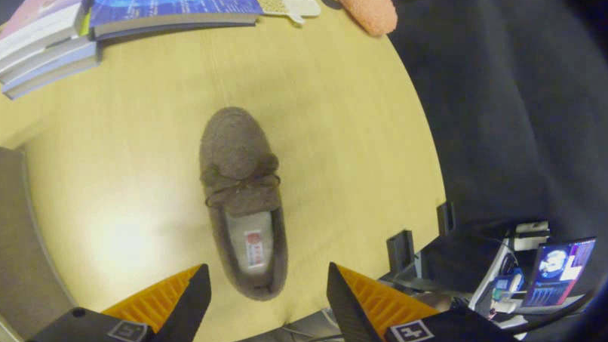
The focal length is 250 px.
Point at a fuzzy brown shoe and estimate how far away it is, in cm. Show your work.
Position in the image: (237, 159)
Opposite edges: (208, 207), (280, 200)
Span in pixels = sqrt((280 - 208)**2 + (207 - 200)**2) = 72 px
True span ~ 6.9 cm
Distance = focal length * true span / span in pixels = 250 * 6.9 / 72 = 24.0 cm
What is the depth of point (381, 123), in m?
0.42
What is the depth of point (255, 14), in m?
0.31
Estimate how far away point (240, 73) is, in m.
0.33
